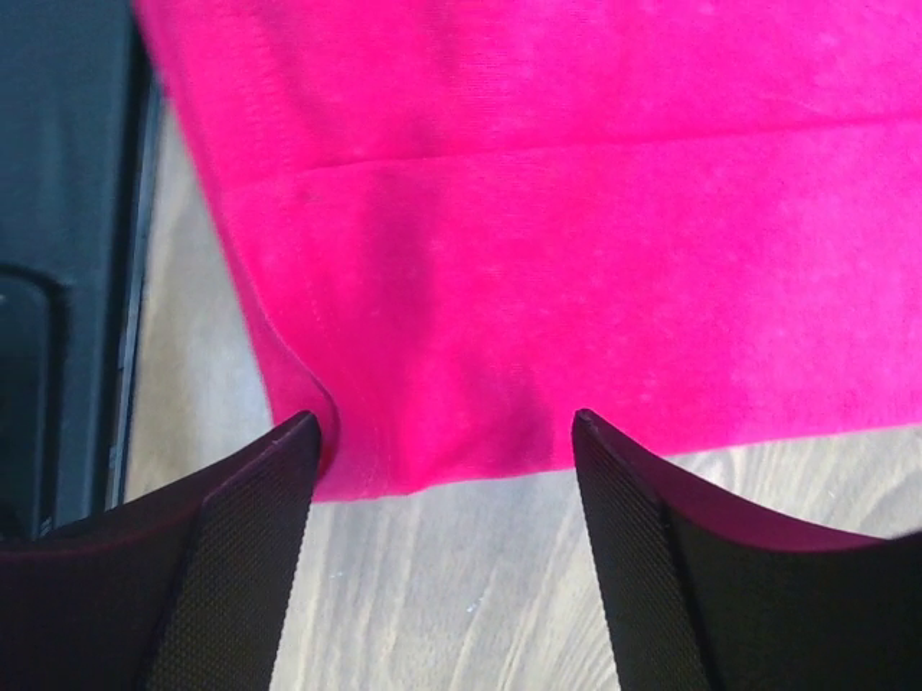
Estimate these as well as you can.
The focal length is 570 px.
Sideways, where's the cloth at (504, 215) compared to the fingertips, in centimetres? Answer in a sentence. To be in line with the cloth at (504, 215), the fingertips should slide 1.8cm to the right.
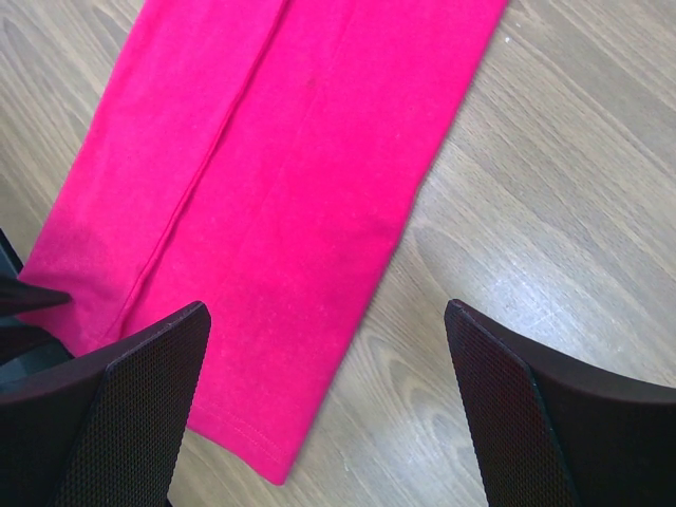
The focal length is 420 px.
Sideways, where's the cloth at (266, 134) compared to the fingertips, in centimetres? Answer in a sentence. To be in line with the cloth at (266, 134), the fingertips should slide 4.4cm to the left.
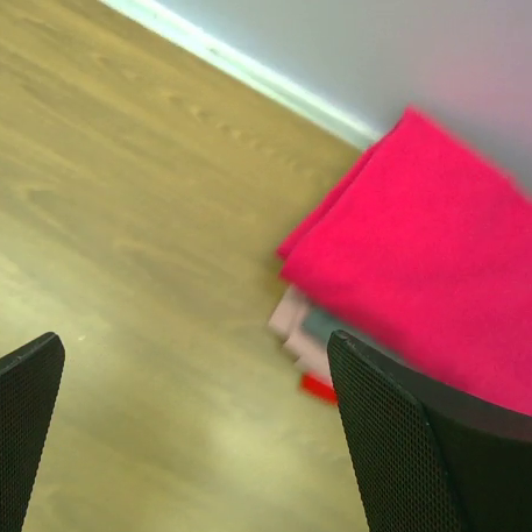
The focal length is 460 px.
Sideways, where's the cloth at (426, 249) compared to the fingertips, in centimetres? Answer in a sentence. To be in line with the cloth at (426, 249), the fingertips should slide 18.4cm to the right.
